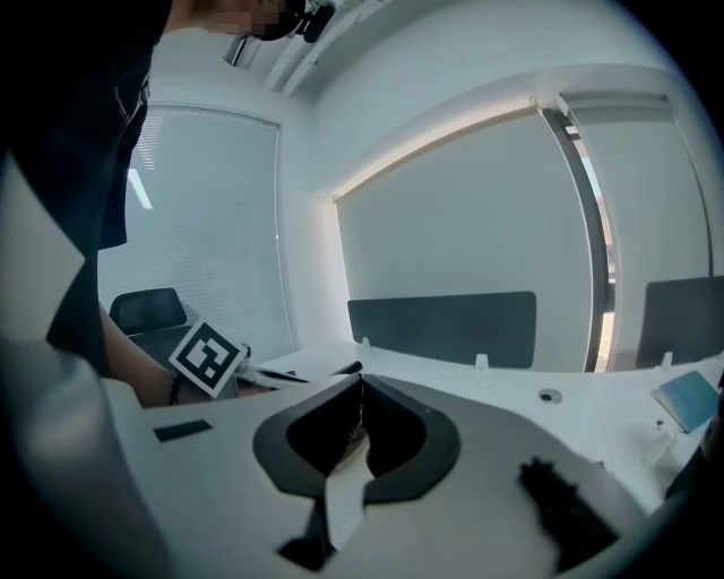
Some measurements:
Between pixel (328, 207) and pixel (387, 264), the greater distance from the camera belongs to pixel (328, 207).
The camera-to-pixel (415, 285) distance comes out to 82.4 centimeters.
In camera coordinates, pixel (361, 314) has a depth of 85.3 centimeters.
